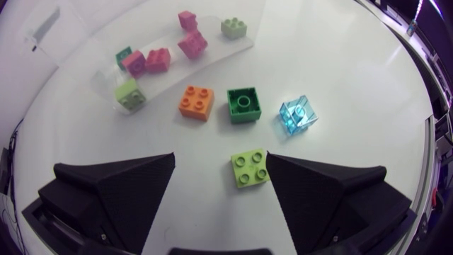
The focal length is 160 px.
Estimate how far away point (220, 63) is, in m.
0.223
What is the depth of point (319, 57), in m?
0.223
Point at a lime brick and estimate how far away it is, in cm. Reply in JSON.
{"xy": [249, 168], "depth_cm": 13.4}
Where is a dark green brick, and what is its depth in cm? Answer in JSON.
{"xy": [244, 105], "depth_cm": 17.7}
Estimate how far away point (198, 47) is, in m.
0.176
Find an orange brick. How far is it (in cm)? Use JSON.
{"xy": [197, 103], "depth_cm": 17.0}
